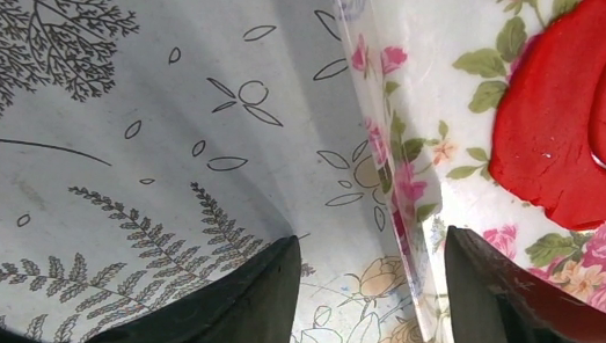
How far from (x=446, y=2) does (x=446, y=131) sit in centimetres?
3.5

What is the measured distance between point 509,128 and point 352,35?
0.05 m

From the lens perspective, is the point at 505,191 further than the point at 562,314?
Yes

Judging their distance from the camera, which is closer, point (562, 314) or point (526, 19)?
point (562, 314)

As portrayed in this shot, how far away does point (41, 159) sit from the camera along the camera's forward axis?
4.98 inches

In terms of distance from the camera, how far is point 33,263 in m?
0.14

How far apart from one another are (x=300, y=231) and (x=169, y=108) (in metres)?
0.05

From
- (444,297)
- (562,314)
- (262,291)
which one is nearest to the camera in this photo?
(562,314)

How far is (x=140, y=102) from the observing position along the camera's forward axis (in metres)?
0.12

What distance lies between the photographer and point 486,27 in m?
0.12

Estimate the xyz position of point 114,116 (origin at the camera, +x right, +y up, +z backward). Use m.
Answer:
(-0.043, 0.013, -0.123)

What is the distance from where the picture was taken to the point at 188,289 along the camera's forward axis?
0.16 m

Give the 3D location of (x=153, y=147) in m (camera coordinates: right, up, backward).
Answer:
(-0.036, 0.006, -0.129)

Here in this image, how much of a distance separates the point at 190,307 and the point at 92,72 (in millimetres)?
60

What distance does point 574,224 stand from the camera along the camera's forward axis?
161mm

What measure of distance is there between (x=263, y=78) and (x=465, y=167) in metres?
0.06

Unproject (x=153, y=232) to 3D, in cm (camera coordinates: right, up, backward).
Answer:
(-4.0, -1.7, -14.3)

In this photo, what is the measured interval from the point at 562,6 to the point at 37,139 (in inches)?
5.17

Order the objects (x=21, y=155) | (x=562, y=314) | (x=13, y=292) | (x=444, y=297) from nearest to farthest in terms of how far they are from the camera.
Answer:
(x=562, y=314) → (x=21, y=155) → (x=13, y=292) → (x=444, y=297)

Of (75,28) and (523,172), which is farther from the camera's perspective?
(523,172)

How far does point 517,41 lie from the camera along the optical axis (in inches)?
4.83

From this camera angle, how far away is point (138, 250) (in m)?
0.14

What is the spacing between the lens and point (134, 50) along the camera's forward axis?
0.12 meters
